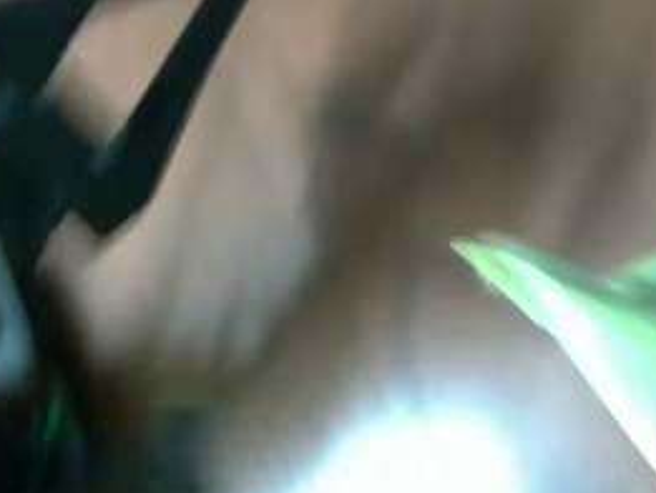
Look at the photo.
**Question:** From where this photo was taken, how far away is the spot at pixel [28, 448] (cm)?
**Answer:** 38.6 cm

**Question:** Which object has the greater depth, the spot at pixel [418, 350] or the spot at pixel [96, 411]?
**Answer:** the spot at pixel [96, 411]

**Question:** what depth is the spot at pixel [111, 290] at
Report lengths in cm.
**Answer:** 42.7 cm

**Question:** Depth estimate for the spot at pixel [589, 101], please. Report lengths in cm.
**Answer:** 32.7 cm

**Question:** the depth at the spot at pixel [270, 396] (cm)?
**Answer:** 37.1 cm

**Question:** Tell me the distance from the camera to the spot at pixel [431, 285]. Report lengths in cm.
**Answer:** 34.5 cm

